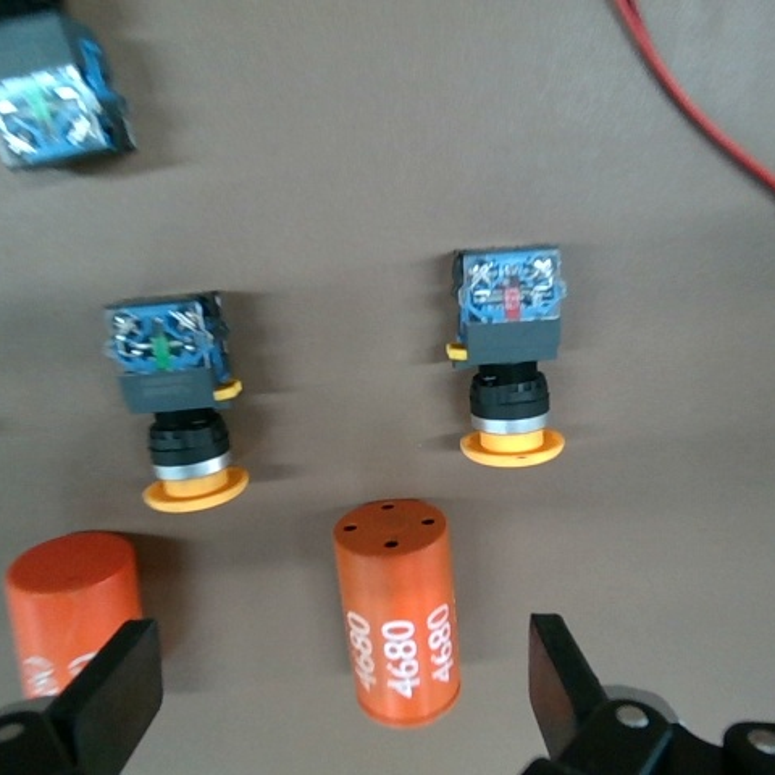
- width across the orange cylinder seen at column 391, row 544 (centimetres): 4.2
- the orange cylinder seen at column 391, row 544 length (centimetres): 8.9
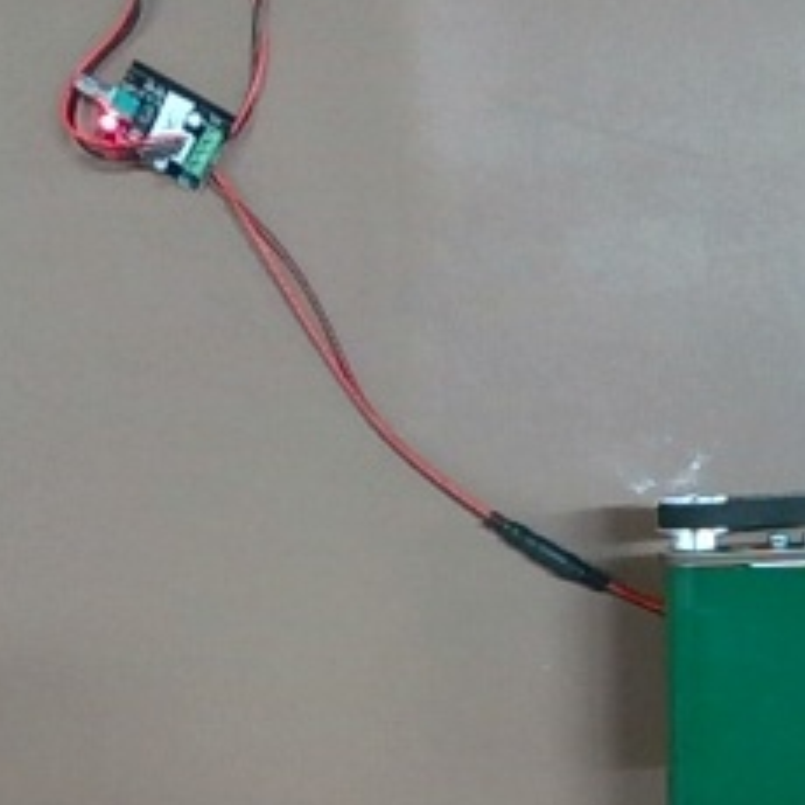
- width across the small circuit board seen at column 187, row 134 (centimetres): 3.5
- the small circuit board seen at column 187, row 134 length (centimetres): 4.9
